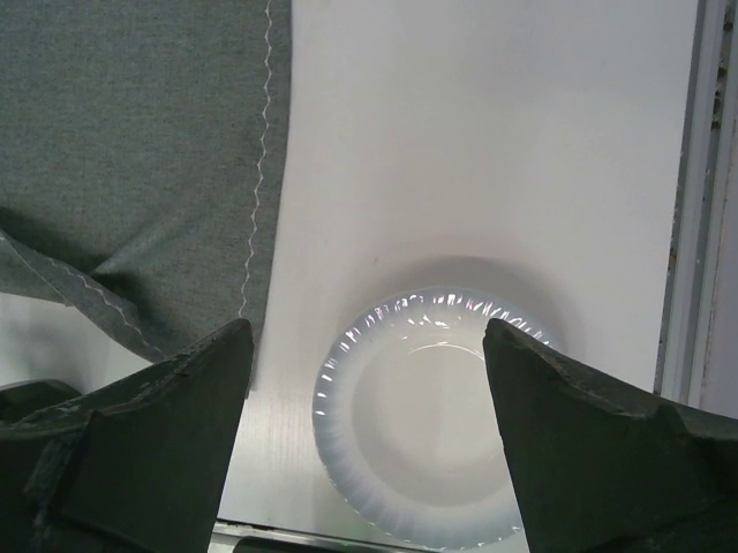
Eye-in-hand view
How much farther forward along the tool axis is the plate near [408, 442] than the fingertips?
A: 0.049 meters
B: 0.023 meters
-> A
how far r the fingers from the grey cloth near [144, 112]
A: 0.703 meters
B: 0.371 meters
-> B
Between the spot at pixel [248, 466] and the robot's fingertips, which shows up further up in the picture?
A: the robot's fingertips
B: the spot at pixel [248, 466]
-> A
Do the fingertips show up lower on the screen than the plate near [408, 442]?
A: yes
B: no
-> B
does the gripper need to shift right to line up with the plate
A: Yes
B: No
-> A
